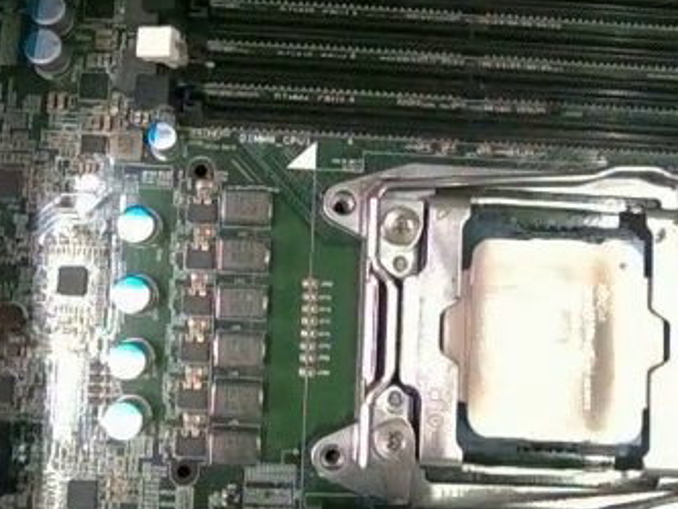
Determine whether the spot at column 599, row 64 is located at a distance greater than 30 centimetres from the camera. no
